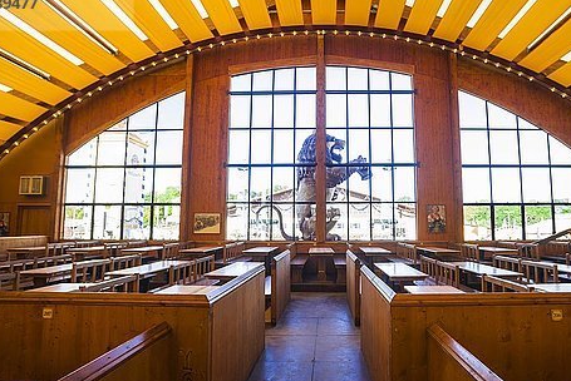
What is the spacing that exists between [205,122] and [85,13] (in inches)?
135

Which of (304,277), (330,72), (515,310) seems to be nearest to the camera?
(515,310)

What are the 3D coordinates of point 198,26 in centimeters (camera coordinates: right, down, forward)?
(-211, -408, 926)

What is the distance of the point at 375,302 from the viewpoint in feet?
8.74

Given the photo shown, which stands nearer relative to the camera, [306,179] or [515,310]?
[515,310]

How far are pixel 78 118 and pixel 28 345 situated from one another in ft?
33.3

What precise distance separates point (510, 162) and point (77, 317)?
1024cm

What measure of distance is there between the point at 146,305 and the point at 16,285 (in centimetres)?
350

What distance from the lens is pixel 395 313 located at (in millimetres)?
1967

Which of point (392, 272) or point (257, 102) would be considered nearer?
point (392, 272)

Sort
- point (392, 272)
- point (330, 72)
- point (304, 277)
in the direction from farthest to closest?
point (330, 72) → point (304, 277) → point (392, 272)

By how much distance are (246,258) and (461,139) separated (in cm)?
648

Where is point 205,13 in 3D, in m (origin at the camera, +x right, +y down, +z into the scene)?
(-1.98, -4.48, 9.35)

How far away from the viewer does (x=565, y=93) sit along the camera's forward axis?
879 cm

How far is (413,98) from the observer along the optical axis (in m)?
9.56

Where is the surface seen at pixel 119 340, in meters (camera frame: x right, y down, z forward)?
(-0.94, 0.86, 2.18)

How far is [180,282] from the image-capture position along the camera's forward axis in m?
4.87

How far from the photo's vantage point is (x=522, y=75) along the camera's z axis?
29.8ft

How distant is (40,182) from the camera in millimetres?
10758

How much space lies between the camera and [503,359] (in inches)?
75.4

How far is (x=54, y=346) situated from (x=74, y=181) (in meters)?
9.87

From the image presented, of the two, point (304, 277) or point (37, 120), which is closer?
point (304, 277)

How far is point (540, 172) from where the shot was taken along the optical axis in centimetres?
915
